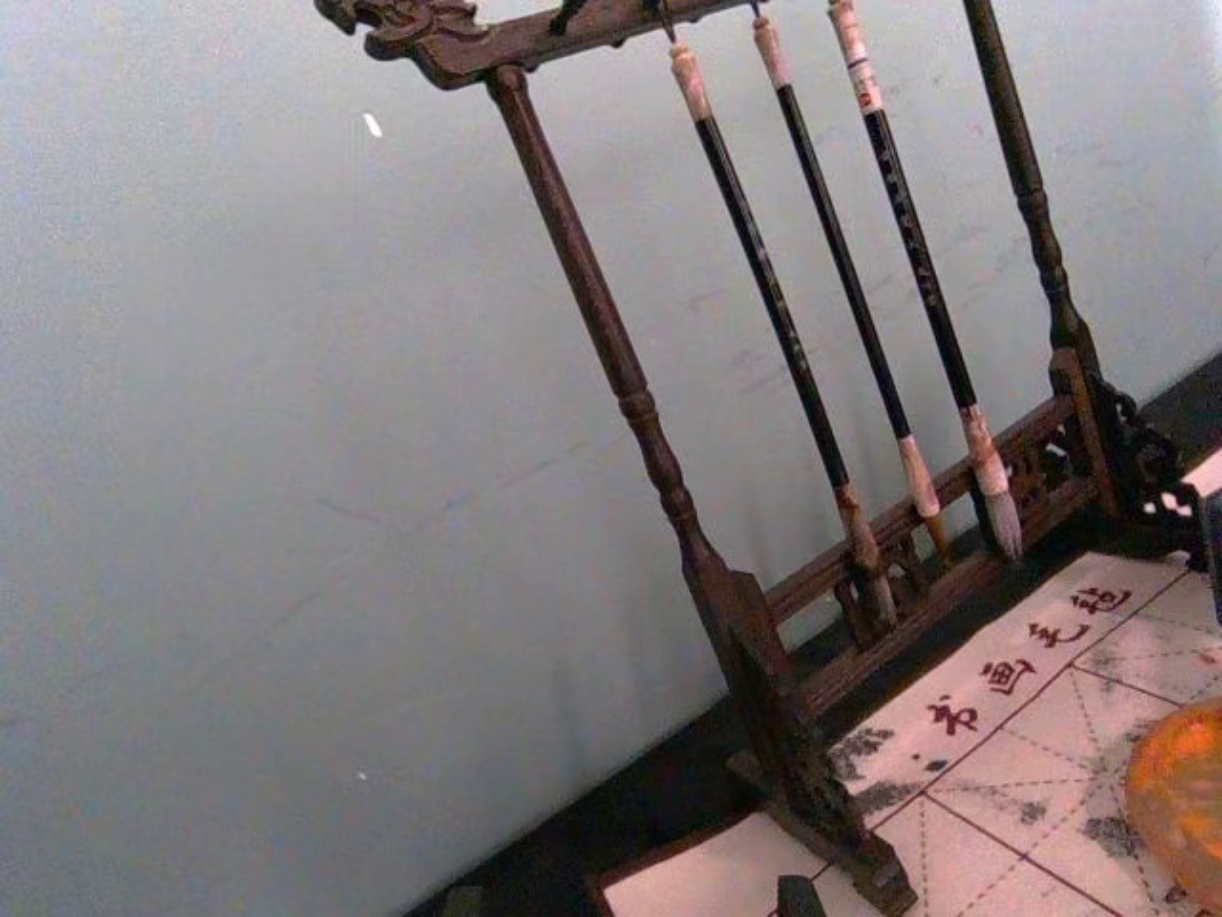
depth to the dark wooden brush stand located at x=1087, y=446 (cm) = 33
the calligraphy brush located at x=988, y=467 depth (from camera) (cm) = 30
